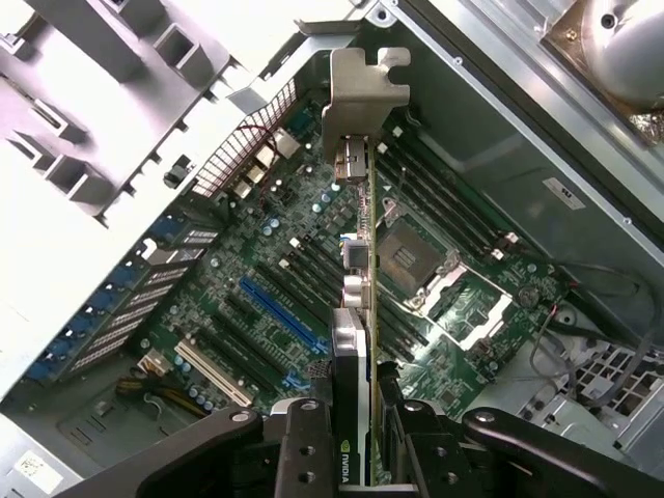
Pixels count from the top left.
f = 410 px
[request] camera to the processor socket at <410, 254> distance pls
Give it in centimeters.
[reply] 38.3
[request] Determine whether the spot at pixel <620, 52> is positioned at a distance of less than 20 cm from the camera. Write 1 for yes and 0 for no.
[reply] 0
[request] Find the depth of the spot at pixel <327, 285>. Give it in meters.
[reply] 0.380
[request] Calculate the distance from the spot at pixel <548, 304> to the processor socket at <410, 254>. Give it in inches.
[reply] 5.6
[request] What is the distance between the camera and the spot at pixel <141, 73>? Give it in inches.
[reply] 15.2
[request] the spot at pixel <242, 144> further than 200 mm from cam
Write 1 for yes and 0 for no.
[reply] 1
